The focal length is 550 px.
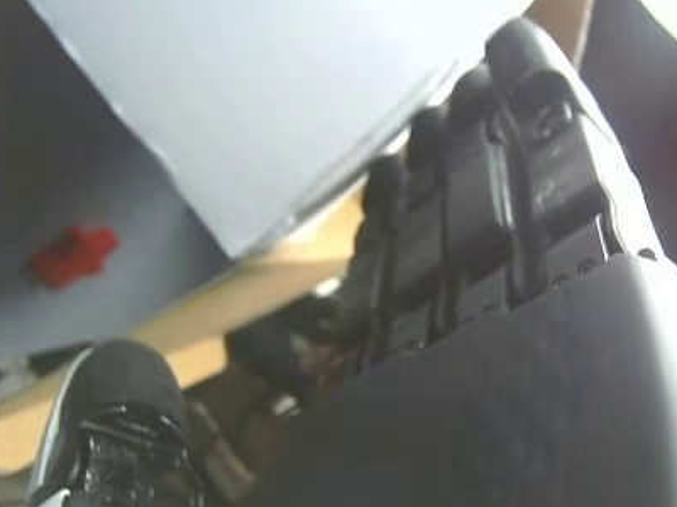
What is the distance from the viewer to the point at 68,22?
0.613 feet

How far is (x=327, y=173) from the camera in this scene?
0.155 m

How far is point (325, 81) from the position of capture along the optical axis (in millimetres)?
153

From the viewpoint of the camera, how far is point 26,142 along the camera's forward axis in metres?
0.317

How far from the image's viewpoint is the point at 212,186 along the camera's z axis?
0.557 feet

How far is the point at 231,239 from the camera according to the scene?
16.9cm

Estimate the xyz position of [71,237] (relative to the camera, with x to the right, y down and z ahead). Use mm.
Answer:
(-190, -12, 416)

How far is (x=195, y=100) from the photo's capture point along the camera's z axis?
0.170 m

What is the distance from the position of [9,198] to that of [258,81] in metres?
0.253

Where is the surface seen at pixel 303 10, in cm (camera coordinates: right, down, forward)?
(-0.9, -6.7, 15.5)

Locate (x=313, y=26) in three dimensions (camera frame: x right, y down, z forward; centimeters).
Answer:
(-0.7, -6.2, 15.4)

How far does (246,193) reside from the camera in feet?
0.543

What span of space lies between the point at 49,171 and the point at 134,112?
203mm

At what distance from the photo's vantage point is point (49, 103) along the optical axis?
30.4 centimetres
